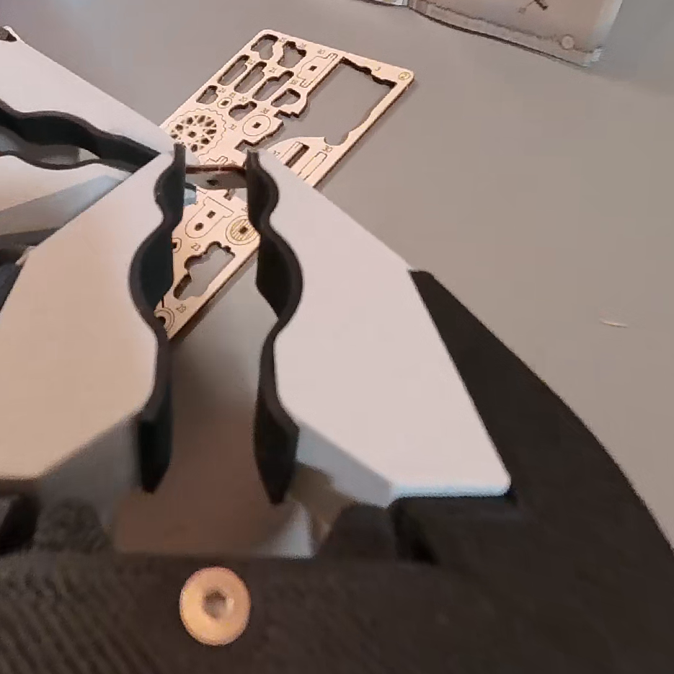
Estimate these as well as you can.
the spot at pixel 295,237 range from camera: 100 mm
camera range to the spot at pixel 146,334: 80 mm
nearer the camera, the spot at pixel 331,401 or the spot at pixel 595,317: the spot at pixel 331,401
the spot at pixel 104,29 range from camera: 307 mm
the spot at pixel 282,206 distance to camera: 107 mm
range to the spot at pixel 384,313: 90 mm
